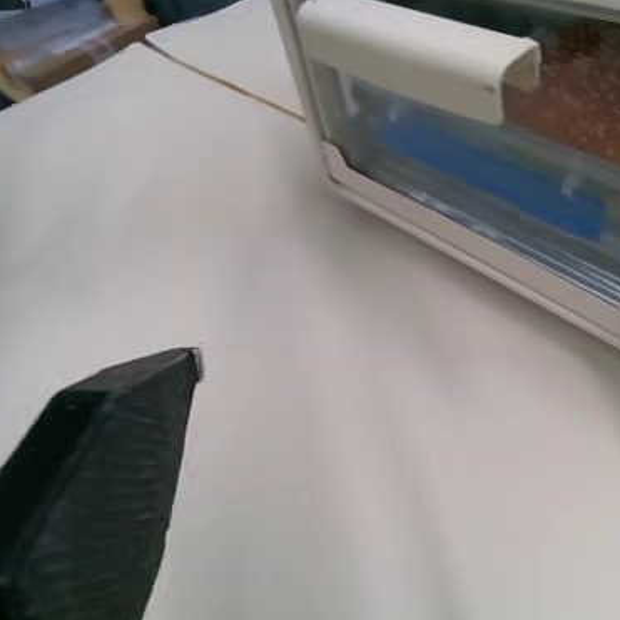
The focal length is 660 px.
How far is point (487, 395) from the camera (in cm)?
33.0
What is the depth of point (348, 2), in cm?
28.6
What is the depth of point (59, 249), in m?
0.49
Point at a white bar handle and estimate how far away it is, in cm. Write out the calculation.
Position in the image: (452, 66)
Edge pixels: (405, 95), (426, 14)
Apparent span = sqrt((426 - 405)^2 + (95 - 14)^2) = 84 px
Actual span: about 3.1 cm
Depth = focal length * actual span / apparent span = 660 * 3.1 / 84 = 24.4 cm
